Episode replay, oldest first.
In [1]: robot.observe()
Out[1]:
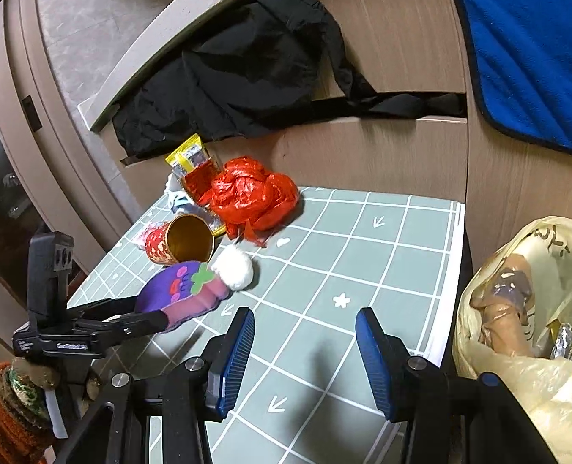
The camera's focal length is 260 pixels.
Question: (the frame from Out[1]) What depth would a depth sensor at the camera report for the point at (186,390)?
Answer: 6.2 cm

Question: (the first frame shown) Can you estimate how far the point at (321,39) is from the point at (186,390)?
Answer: 27.8 cm

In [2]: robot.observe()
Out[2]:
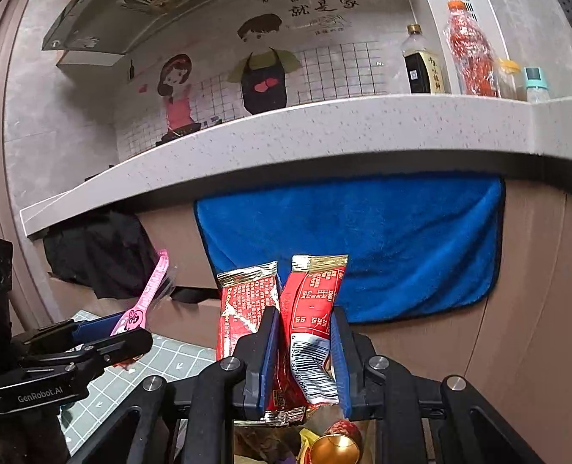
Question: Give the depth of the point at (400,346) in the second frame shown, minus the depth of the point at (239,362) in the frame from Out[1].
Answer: 21.6 cm

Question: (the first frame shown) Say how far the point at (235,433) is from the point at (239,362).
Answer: 11.8 cm

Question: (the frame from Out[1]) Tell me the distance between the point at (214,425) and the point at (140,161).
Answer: 68.8 cm

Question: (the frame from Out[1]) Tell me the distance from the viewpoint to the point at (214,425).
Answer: 15.5 cm

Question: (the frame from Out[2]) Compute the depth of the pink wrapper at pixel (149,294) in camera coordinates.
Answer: 18.9 cm

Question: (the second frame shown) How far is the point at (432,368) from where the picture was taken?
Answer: 29.8 cm

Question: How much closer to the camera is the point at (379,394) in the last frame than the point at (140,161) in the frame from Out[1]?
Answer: 56.7 cm

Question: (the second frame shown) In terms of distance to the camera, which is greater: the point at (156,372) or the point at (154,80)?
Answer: the point at (154,80)

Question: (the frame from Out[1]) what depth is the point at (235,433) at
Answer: 14.7 cm

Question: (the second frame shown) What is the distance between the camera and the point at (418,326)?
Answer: 28.4 cm

